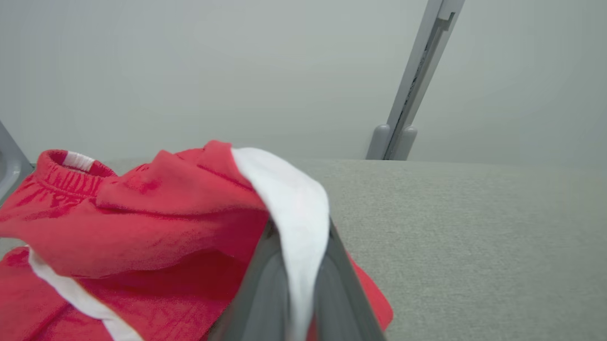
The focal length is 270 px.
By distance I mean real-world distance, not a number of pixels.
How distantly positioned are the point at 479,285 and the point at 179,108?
0.642 metres

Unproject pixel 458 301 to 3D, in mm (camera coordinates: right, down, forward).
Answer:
(126, 107, 227)

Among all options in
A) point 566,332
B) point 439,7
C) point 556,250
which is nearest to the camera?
point 566,332

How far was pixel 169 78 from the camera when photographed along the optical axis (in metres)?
0.583

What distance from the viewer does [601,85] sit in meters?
0.623

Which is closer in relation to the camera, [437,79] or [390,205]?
[390,205]

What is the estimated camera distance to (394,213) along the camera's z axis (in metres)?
0.296

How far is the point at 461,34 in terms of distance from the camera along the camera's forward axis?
538 mm

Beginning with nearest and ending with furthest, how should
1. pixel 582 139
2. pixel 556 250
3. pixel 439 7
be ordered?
1. pixel 556 250
2. pixel 439 7
3. pixel 582 139

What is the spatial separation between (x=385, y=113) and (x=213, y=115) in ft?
1.358

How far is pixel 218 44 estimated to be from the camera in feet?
1.762

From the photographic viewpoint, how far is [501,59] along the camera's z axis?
0.576 metres

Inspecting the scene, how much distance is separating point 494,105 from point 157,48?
0.775 meters

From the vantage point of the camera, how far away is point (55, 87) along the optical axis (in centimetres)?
58.4

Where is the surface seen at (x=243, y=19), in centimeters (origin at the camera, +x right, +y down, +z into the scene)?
(-11.4, -28.6, 50.7)

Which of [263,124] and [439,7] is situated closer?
[439,7]

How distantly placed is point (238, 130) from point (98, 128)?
341 mm

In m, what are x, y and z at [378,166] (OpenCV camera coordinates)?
(0.101, -0.005, 0.372)

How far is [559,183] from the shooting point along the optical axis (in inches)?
15.30

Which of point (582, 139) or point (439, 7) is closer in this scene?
point (439, 7)

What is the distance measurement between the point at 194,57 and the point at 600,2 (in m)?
0.826

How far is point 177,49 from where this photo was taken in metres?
0.540

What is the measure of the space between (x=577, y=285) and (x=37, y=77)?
941mm
